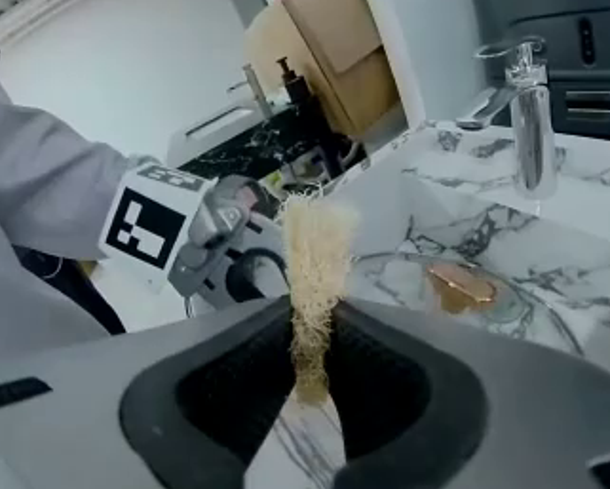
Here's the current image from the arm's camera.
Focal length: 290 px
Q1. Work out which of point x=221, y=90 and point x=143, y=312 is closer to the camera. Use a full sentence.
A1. Between point x=221, y=90 and point x=143, y=312, the one more in the foreground is point x=143, y=312.

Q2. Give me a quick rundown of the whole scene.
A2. A gripper is holding a pale, fibrous bristly thing over a white marbled sink area with a chrome tap. On the left is an arm in a greyish sleeve next to a black and white square marker. A second counter with a dark pump bottle is in the background.

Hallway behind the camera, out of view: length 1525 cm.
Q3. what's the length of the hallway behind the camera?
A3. The hallway is 1525 cm long.

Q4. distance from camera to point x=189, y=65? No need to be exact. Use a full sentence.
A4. Looking through the camera, point x=189, y=65 is about 2.6 m away.

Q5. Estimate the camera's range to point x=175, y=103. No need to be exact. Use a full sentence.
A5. The depth at point x=175, y=103 is 2.7 m.

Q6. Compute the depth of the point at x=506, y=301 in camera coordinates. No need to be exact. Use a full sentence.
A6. The point at x=506, y=301 appears at a camera distance of 0.3 m.

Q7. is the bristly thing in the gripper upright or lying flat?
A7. It's upright, with the bristles pointing up.

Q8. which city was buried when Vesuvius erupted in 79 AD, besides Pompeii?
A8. Herculaneum was also buried by the eruption.

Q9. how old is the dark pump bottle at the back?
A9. Can't tell from a photo.

